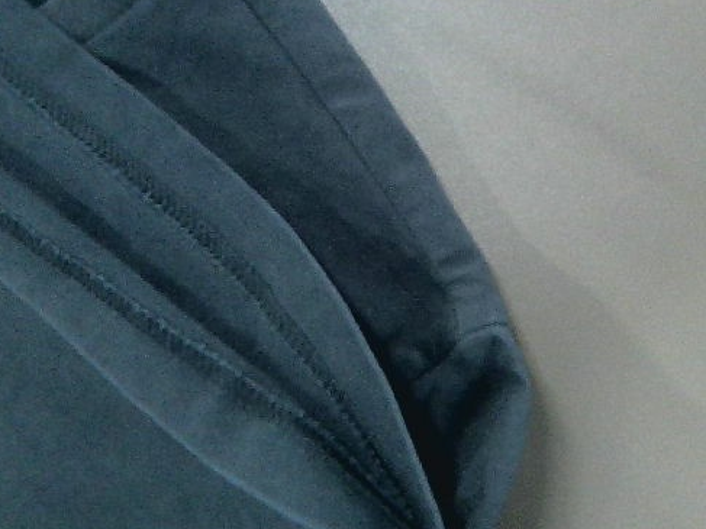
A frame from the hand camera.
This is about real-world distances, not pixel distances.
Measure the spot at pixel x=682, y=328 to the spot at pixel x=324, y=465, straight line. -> 96 mm
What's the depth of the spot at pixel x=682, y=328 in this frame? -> 165 mm
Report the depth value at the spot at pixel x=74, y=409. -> 194 mm
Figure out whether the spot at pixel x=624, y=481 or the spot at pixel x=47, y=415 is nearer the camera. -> the spot at pixel x=624, y=481
